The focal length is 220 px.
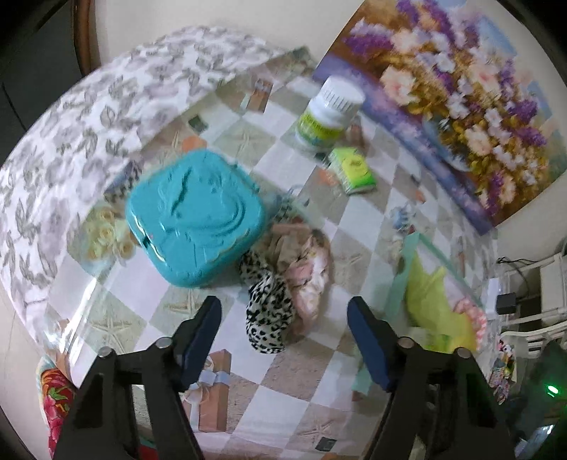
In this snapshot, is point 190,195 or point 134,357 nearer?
point 134,357

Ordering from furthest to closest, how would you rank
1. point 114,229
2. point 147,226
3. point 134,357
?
point 114,229
point 147,226
point 134,357

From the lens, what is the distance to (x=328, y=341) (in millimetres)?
217

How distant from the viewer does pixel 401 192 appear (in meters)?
0.322

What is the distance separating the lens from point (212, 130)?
237 mm

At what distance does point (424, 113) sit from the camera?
304 millimetres

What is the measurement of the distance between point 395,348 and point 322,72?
46.4 cm

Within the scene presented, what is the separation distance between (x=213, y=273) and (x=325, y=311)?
14.6cm

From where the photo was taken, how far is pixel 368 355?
8.0 cm

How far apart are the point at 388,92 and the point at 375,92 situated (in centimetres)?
2.6

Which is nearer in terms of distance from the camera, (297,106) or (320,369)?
(320,369)

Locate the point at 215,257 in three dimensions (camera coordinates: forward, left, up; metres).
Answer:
(0.121, 0.039, -0.008)

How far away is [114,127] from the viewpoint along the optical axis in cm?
19.8

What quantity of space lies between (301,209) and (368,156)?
171 mm

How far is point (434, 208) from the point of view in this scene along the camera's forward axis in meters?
0.346

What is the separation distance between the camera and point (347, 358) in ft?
0.716

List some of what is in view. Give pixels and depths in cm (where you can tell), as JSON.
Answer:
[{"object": "leopard-print scrunchie", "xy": [268, 311], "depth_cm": 16.1}, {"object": "teal lidded box", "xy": [195, 216], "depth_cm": 12.1}, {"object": "pink scrunchie", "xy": [301, 262], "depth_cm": 21.3}, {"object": "white bottle", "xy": [330, 113], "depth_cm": 21.3}, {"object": "flower painting", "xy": [461, 78]}]

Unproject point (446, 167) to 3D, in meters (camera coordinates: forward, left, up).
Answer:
(0.358, -0.363, 0.168)
